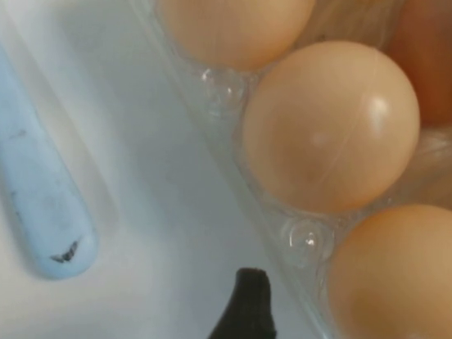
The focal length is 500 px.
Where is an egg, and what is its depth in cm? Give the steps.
Location: (331, 126)
Opposite edges: (267, 191), (394, 64)
Size in the image = sqrt((394 - 267)^2 + (191 - 64)^2) = 180 px
Actual size ≈ 4.6 cm
Distance = focal length * actual size / size in the image = 500 * 4.6 / 180 = 12.8 cm
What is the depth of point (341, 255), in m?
0.136
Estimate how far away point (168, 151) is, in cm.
18.3
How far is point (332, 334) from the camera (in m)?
0.170
